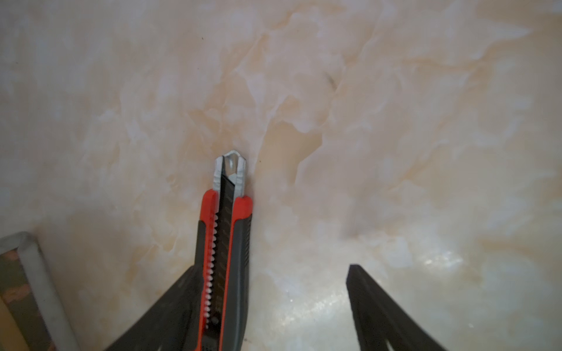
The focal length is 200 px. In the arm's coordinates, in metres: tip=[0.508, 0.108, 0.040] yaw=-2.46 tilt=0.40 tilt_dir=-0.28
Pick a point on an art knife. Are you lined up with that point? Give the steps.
Art knife: at (226, 243)
Going straight down, the gripper lands at: (285, 253)
Offset right in the image ~ -0.034 m
Offset up in the image ~ 0.006 m
Image right, in the arm's axes = (cos(yaw), sin(yaw)) = (cos(-2.46), sin(-2.46)) = (-0.777, -0.630)
Image up, in the arm's axes = (-sin(yaw), cos(yaw)) = (0.630, -0.777)
Move = offset right * image right + offset up * image up = -0.034 * (-0.777, -0.630) + 0.006 * (0.630, -0.777) = (0.030, 0.017) m
New position = tip + move = (0.508, 0.108) + (0.030, 0.017) = (0.538, 0.125) m
Distance to move = sqrt(0.030**2 + 0.017**2) = 0.034 m
Lined up (within 0.02 m)? 0.034 >= 0.02, so no
